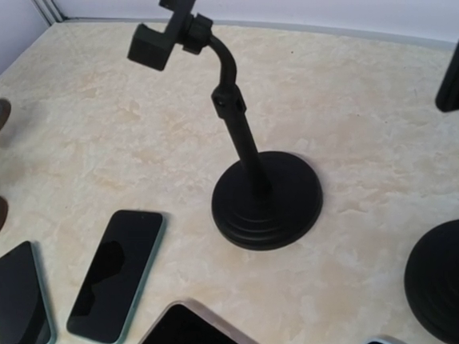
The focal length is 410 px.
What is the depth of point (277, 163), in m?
0.418
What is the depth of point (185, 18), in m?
0.247
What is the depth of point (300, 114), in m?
0.469
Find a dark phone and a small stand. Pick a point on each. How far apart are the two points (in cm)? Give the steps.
Dark phone: at (102, 311), depth ≈ 38.5 cm
Small stand: at (444, 268), depth ≈ 30.6 cm
Offset in the image plane ≈ 30.4 cm
Depth offset = 38.5 - 30.6 = 7.9 cm
Distance = √(offset in the image plane² + depth offset²) = √(30.4² + 7.9²) = 31.4 cm
